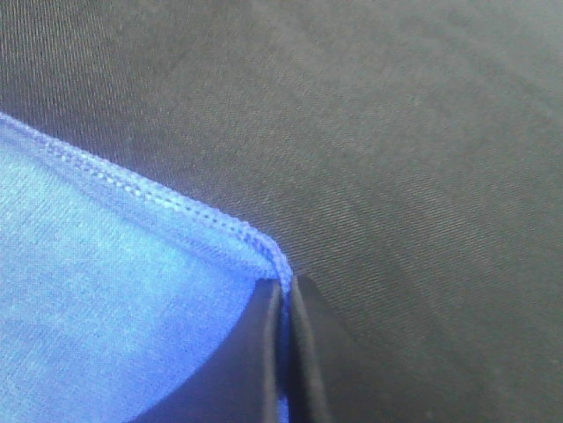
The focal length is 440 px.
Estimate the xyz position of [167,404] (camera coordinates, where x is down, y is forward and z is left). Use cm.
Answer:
(3.0, 6.5, 1.7)

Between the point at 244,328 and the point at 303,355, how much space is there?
1.4 cm

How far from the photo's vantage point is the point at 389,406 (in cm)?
6.3

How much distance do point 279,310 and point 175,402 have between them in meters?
0.04

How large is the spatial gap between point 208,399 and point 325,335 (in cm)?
2.9

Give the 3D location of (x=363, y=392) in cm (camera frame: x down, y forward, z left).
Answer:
(3.0, 6.8, -1.2)

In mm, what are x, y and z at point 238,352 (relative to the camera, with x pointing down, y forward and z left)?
(28, 80, 8)

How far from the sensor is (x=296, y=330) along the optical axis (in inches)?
3.66

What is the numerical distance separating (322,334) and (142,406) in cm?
8.7

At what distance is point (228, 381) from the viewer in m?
0.07

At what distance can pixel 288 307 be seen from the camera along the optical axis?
103 millimetres

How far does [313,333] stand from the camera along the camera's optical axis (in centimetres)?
8.7

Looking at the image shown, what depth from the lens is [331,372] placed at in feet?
0.24

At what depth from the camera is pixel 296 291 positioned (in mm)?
106

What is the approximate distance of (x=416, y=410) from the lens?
0.06m

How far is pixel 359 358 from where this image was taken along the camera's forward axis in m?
0.08

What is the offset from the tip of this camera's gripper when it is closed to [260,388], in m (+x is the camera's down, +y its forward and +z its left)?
(-0.002, -0.052, 0.003)

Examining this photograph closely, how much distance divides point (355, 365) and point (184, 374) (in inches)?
3.40

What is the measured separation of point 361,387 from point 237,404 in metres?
0.02
